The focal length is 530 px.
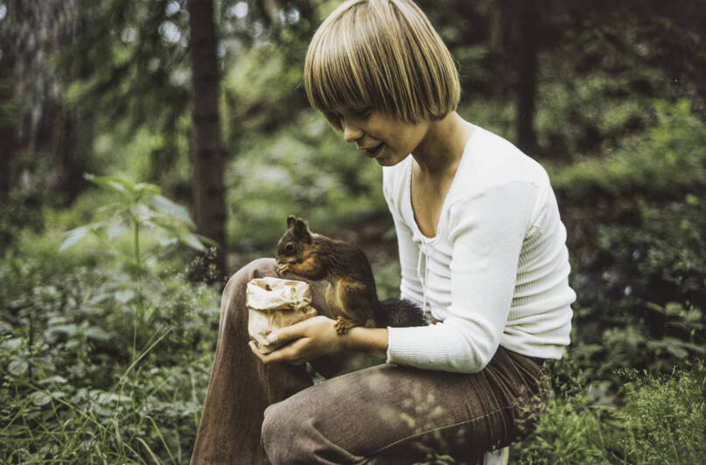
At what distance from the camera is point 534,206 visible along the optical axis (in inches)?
58.7

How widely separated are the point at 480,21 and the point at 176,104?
3.82 meters

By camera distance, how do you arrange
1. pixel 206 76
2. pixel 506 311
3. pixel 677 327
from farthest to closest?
pixel 206 76 → pixel 677 327 → pixel 506 311

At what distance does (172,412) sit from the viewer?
6.86ft

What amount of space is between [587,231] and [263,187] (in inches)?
166

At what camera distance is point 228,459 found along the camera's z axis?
174cm

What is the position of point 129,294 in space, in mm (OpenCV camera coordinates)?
(-1031, 284, 2426)

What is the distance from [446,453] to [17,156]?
249 inches

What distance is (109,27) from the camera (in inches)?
145

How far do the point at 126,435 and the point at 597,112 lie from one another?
19.0 feet

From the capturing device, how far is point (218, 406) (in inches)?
68.4

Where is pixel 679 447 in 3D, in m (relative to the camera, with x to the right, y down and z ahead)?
(0.92, 0.61, 1.48)

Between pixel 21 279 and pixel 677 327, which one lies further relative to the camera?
pixel 21 279

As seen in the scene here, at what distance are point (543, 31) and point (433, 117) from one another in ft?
9.36

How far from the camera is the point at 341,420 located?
1.44 m

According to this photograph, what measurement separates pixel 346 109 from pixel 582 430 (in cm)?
136

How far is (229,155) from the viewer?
5.75 meters

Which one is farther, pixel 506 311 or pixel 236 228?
pixel 236 228

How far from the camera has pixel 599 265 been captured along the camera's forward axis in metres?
3.37

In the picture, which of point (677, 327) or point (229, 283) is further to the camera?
point (677, 327)

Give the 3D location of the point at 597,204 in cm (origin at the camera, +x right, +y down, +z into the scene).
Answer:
(236, -27, 508)

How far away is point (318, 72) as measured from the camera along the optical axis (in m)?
1.52

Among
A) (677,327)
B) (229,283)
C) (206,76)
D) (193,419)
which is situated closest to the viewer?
(229,283)
